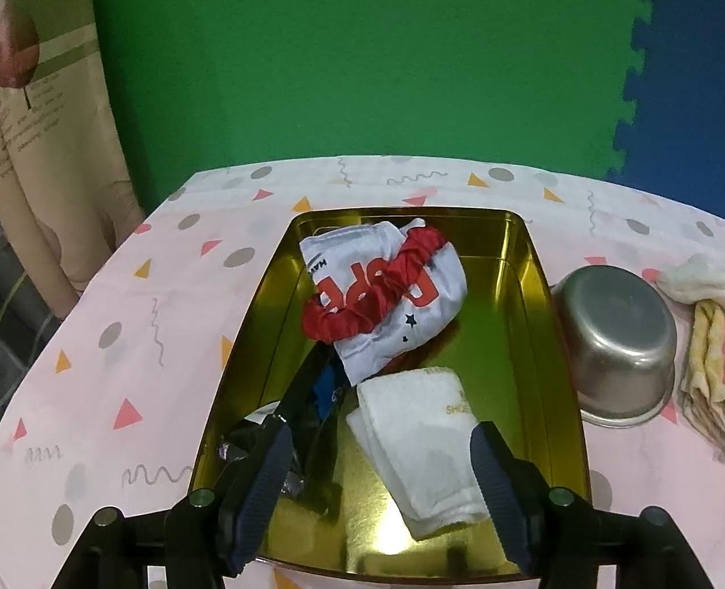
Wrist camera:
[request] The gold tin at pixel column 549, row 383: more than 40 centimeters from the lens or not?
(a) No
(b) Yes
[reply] (a) No
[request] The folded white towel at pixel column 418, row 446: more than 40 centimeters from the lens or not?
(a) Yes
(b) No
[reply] (b) No
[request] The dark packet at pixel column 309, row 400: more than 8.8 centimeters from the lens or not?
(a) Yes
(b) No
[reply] (a) Yes
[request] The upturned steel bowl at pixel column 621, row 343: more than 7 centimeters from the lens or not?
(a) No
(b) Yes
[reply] (b) Yes
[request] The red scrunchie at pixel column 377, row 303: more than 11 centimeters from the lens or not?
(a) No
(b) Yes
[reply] (b) Yes
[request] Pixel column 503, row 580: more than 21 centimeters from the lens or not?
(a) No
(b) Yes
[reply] (a) No
